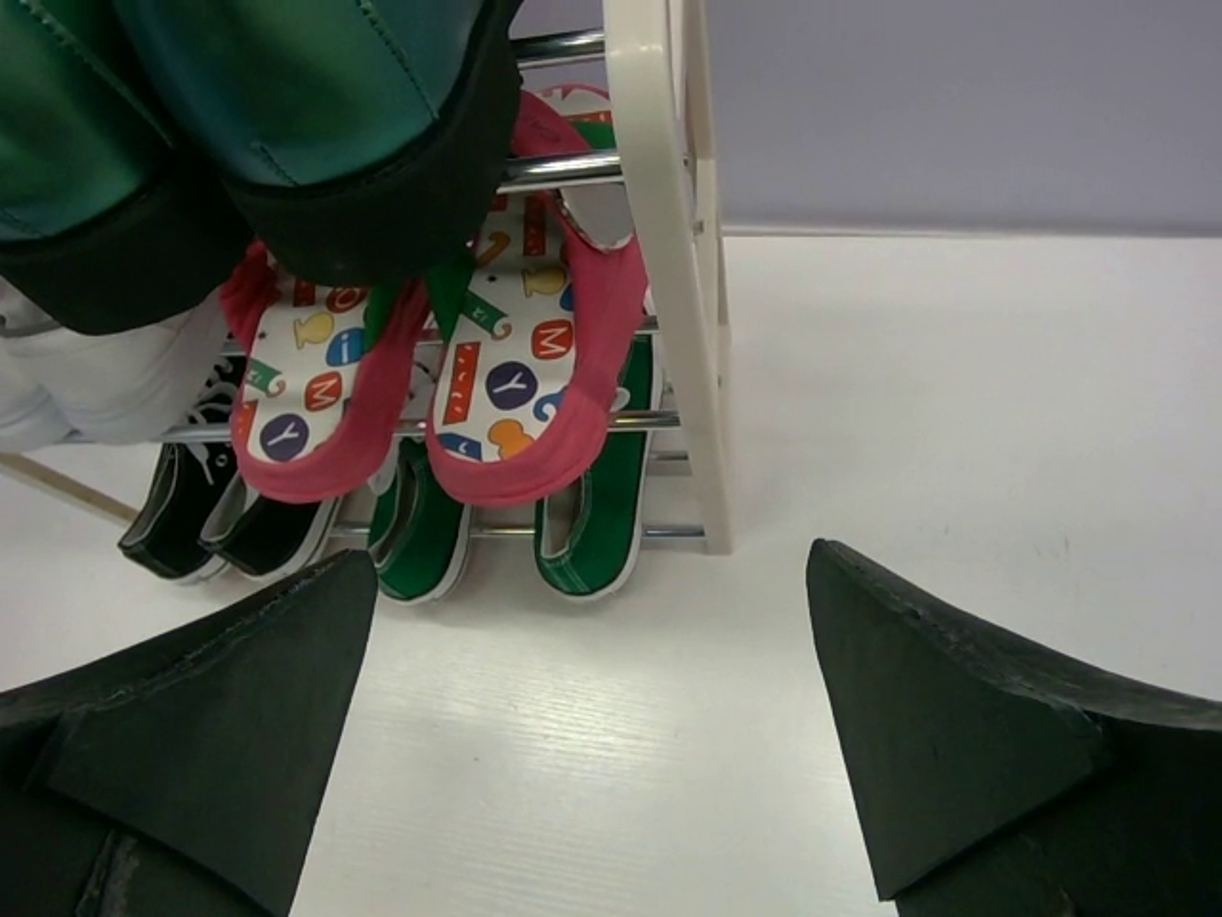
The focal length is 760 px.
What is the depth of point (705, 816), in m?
0.46
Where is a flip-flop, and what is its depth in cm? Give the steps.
Position in the image: (537, 306)
Endpoints: (446, 348), (626, 350)
Size in the image = √((626 - 446)² + (350 - 348)²) = 180 px
Actual size ≈ 8.6 cm
Distance from the camera = focal length × actual size / size in the image = 760 × 8.6 / 180 = 36.3 cm
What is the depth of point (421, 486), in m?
0.49
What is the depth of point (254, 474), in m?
0.36
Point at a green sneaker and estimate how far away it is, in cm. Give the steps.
Position in the image: (417, 530)
Endpoints: (374, 516), (468, 530)
Size in the image = √((468 - 374)² + (530 - 516)²) = 95 px
Actual size ≈ 6.4 cm
Distance from the camera = focal length × actual size / size in the image = 760 × 6.4 / 95 = 51.2 cm
